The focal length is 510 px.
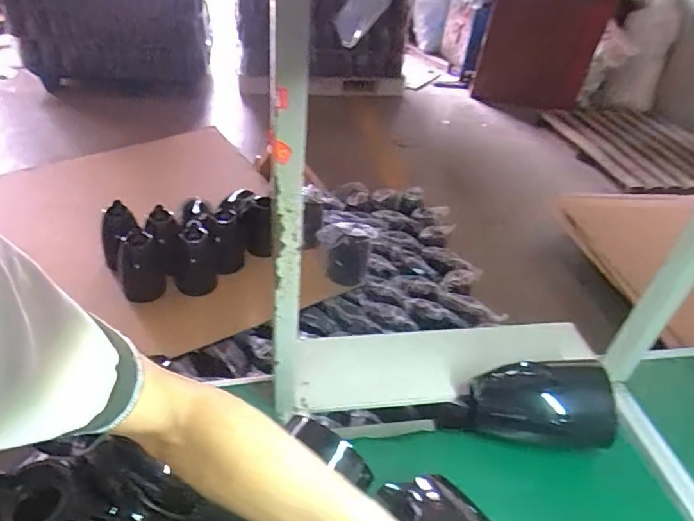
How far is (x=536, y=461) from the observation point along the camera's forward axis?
0.739 m

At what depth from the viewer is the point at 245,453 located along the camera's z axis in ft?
1.235

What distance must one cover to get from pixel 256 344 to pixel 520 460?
80.6cm

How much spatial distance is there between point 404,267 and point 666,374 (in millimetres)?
908

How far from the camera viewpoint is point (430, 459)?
0.768m

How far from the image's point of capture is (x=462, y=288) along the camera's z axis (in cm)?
166.3

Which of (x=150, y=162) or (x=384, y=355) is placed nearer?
(x=384, y=355)

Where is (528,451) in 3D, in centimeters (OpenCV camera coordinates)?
(26.4, 27.8, 74.6)

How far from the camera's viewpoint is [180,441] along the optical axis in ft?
1.259

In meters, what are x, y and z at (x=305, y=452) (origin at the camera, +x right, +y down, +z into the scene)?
(-0.032, 0.149, 0.390)

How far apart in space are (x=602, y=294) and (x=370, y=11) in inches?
80.15

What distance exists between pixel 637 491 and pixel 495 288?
1.531 m

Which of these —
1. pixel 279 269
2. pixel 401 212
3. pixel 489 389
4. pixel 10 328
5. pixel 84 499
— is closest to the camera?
pixel 10 328

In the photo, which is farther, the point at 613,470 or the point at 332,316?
the point at 332,316

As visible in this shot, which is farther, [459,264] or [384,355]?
[459,264]

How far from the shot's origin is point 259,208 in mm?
1630

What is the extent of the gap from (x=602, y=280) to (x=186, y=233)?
167.1cm

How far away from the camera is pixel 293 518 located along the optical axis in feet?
1.191

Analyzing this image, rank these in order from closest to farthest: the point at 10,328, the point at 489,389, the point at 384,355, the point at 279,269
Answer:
the point at 10,328 → the point at 279,269 → the point at 489,389 → the point at 384,355

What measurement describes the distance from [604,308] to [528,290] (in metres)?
0.291

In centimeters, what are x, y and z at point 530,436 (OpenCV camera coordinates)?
(26.8, 25.7, 74.5)

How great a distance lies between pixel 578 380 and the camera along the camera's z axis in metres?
0.733

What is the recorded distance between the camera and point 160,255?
1429mm
